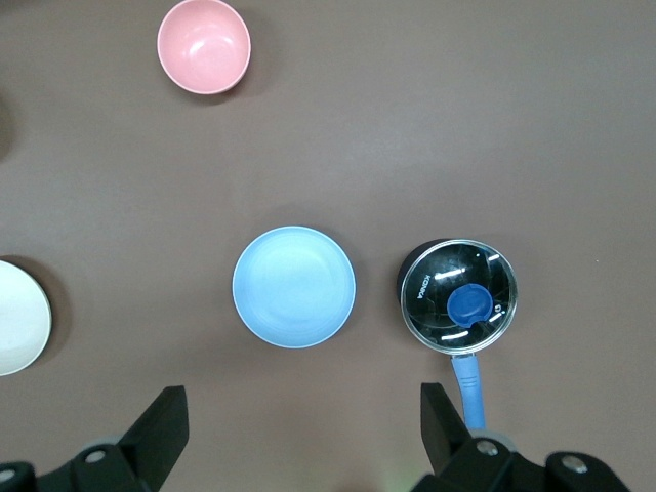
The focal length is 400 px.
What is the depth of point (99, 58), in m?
0.64
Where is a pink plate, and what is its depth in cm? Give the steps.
Location: (203, 40)
Opposite edges: (158, 47), (250, 47)
Size in the image = 250 - 158 = 92 px
Physical size: about 14.0 cm
Distance = focal length * physical size / size in the image = 400 * 14.0 / 92 = 60.9 cm
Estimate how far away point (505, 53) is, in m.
0.62
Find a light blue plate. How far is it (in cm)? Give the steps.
Location: (292, 279)
Opposite edges: (233, 287), (355, 287)
Size in the image = 355 - 233 = 122 px
Physical size: about 20.0 cm
Distance = focal length * physical size / size in the image = 400 * 20.0 / 122 = 65.6 cm
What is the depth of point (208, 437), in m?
0.70
